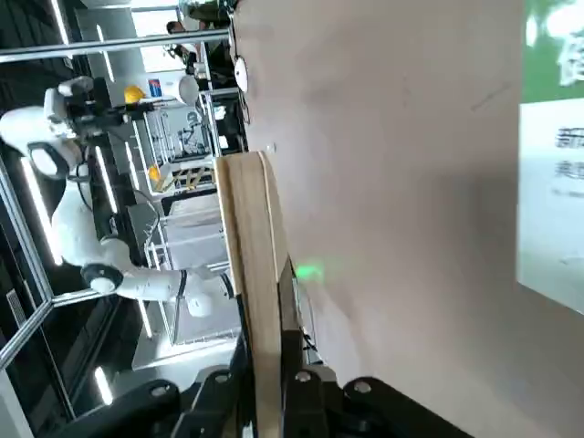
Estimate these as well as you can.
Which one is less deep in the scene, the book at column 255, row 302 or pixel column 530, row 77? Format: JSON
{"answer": "book at column 255, row 302"}
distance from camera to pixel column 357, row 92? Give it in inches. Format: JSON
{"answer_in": 21.3}
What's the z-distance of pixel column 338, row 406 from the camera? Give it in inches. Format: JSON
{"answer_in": 4.1}
